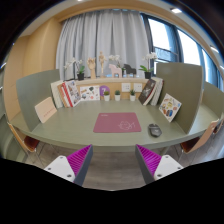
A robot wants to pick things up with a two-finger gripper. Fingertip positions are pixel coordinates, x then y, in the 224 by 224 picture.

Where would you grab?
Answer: [[147, 131], [162, 131]]

